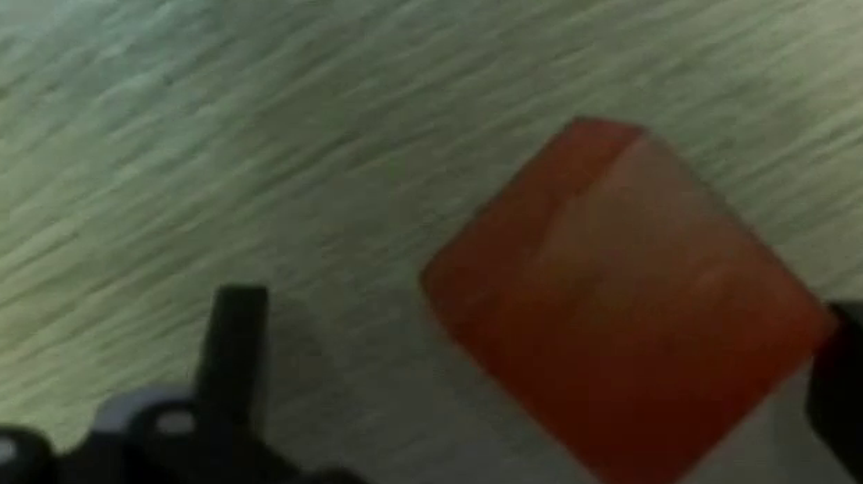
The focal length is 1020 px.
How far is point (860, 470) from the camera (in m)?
0.145
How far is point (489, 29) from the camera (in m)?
0.170
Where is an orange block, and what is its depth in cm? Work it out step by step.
Position in the image: (615, 298)
Opposite edges: (505, 188), (739, 421)
Apparent size = sqrt((739 - 505)^2 + (421 - 188)^2) = 330 px
Real size: about 4.9 cm
Depth = focal length * real size / apparent size = 1020 * 4.9 / 330 = 15.1 cm
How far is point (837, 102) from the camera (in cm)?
17.4
